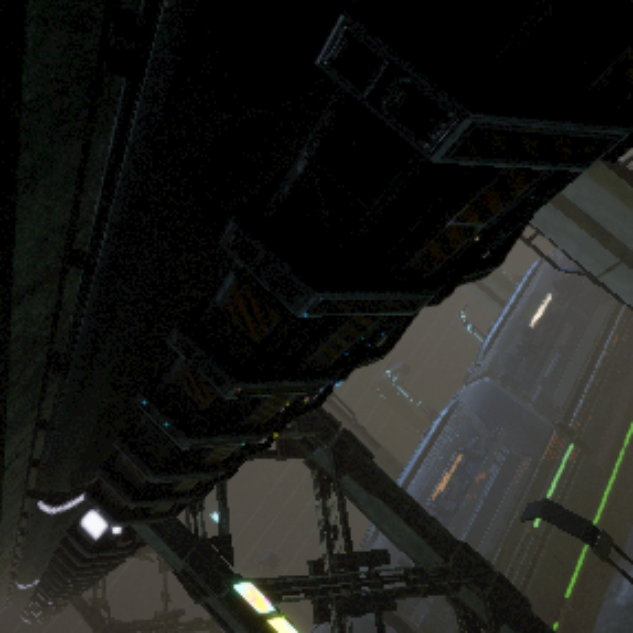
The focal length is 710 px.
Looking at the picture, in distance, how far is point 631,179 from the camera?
13.5 meters

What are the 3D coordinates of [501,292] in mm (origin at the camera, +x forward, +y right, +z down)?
(32936, 8288, -1441)

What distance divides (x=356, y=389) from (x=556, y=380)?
621 inches

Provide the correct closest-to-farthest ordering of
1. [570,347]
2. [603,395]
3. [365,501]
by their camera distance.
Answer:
[365,501]
[603,395]
[570,347]

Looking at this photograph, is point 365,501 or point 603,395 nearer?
point 365,501

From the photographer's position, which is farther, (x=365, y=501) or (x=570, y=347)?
(x=570, y=347)

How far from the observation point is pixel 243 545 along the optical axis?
3740cm

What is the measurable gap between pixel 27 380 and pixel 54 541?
346 inches

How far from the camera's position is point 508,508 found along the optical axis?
24.9 meters

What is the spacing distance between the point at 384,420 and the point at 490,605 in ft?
104

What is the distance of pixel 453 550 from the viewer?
1154cm

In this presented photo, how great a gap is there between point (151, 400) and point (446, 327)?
139 feet

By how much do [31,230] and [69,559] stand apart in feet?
37.9

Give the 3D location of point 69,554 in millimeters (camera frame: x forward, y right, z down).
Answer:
(12831, -4232, 3844)

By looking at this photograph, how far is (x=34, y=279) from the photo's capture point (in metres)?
4.56

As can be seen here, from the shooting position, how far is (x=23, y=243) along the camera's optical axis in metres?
3.88

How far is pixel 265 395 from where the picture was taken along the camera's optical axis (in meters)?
4.68

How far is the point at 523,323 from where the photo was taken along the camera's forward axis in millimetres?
28376

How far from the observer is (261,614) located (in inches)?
386

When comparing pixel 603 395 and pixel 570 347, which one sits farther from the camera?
pixel 570 347

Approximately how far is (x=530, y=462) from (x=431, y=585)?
44.3 feet

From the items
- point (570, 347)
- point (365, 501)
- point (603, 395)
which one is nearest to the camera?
point (365, 501)

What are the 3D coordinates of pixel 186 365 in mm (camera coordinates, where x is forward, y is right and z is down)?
(4963, -906, 282)
